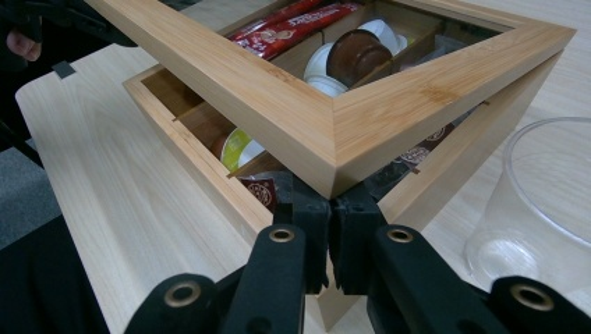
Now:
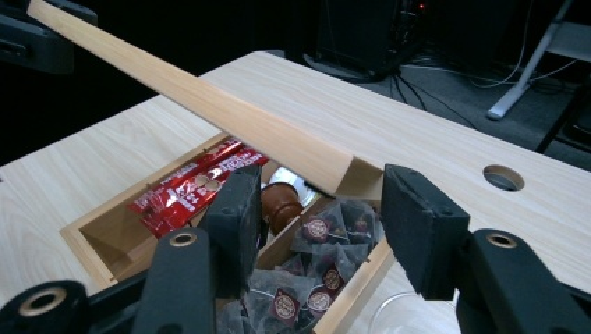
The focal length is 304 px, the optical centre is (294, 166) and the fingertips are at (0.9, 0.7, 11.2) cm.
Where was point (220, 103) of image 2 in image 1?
out of view
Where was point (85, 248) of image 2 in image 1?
[147, 95]
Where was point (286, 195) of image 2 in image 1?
[368, 40]
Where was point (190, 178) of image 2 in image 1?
[255, 33]
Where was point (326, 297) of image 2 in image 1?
[424, 150]
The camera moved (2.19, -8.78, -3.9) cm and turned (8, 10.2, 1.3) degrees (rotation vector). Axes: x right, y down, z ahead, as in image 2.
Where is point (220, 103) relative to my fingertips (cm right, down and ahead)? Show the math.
Same point in image 1: out of view, so can't triangulate
Depth by eye ≈ 9.6 cm
Right of the camera = (x - centre x) × depth / focal length = (220 - 294) × 9.6 / 304 = -2.3 cm
Down from the camera = (y - centre y) × depth / focal length = (103 - 166) × 9.6 / 304 = -2.0 cm
From the fingertips = (right, down, depth) - fingertips = (-2.3, -2.0, 9.6) - (0.9, 0.7, 11.2) = (-3.2, -2.7, -1.6) cm
Between the fingers? no
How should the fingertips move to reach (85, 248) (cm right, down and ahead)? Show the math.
Same point in image 1: (147, 95)
Lens distortion: small
Corrected for the turn = (147, 95) rotated by (-8, -10.2, -1.3) degrees = (76, 138)
Parallax in y = 138 - 248 = -110 px
Pixels from centre = 138 - 166 = -28 px
Depth = (focal length × move down - pixels from centre × move ahead) / parallax = (304 × (-8.78) - (-28) × (-3.9)) / (-110) = (-2669.12 - 109.2) / (-110) = -2778.32 / (-110) = 25.3 cm
Right of the camera ≈ -17.6 cm
Down from the camera ≈ 6.9 cm
From the fingertips = (right, down, depth) - fingertips = (-17.6, 6.9, 25.3) - (0.9, 0.7, 11.2) = (-18.5, 6.2, 14.1) cm
Between the fingers? no
